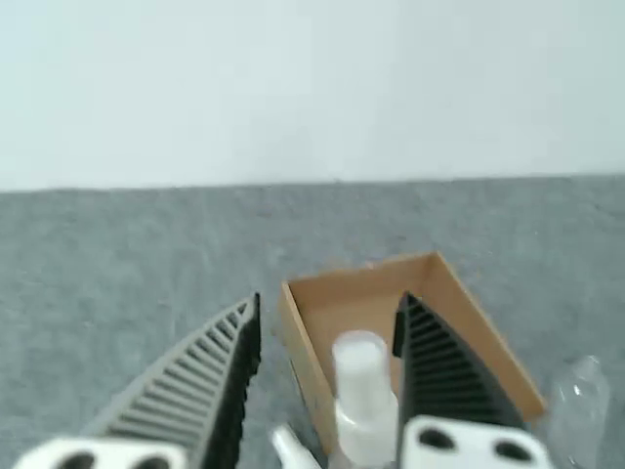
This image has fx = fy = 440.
farther of the surface at 131,319 and the surface at 486,134	the surface at 486,134
camera-to-surface at 98,123 distance	47cm
depth to the surface at 514,22	47cm
the surface at 591,136 camera range	59cm
nearest pick (the surface at 146,167, the surface at 159,62)	the surface at 159,62
